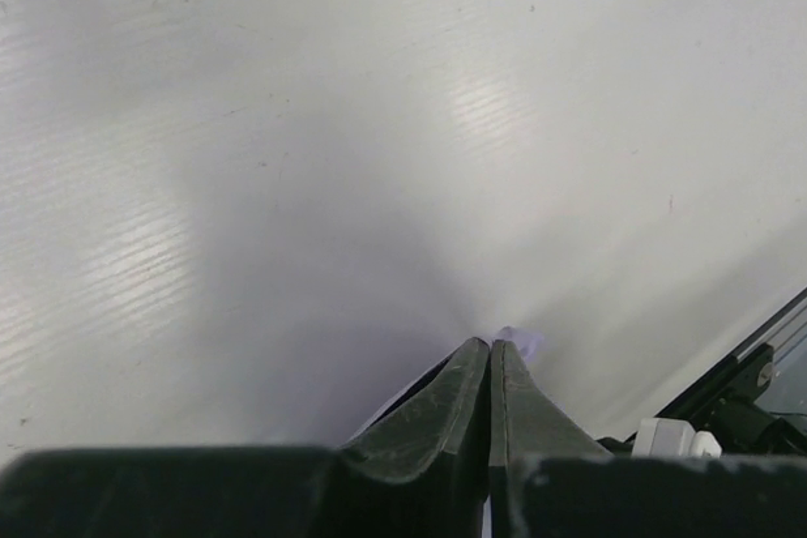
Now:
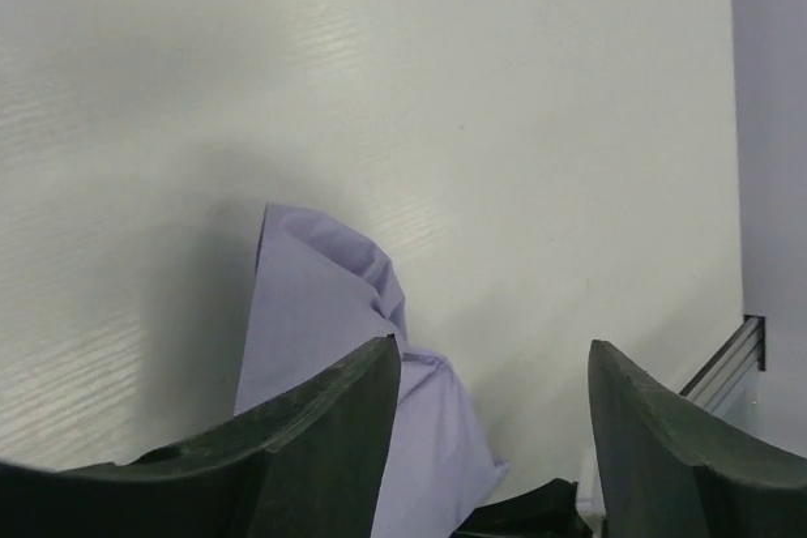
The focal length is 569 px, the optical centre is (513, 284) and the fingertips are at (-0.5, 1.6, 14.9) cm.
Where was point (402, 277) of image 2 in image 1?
[450, 193]
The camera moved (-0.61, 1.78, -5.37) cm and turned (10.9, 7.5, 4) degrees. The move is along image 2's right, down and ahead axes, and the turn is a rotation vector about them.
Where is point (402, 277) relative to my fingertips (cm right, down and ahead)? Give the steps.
Match in image 1: (450, 193)
Lens distortion: small
Corrected for the turn = (450, 193) rotated by (-10.9, -7.5, -4) degrees = (372, 309)
Disparity in y = 309 - 277 = 32 px
Pixels from centre = 309 - 284 = 25 px
Depth = (focal length * move down - pixels from centre * move ahead) / disparity = (569 * 1.78 - 25 * (-5.37)) / 32 = (1012.82 - (-134.25)) / 32 = 1147.07 / 32 = 35.8 cm
Right of the camera = (x - centre x) * depth / focal length = (402 - 513) * 35.8 / 569 = -7.0 cm
Down from the camera = (y - centre y) * depth / focal length = (277 - 284) * 35.8 / 569 = -0.4 cm
From the fingertips = (right, down, depth) - fingertips = (-7.0, -0.4, 35.8) - (-0.5, 1.6, 14.9) = (-6.5, -2.0, 20.9) cm
Between the fingers? no
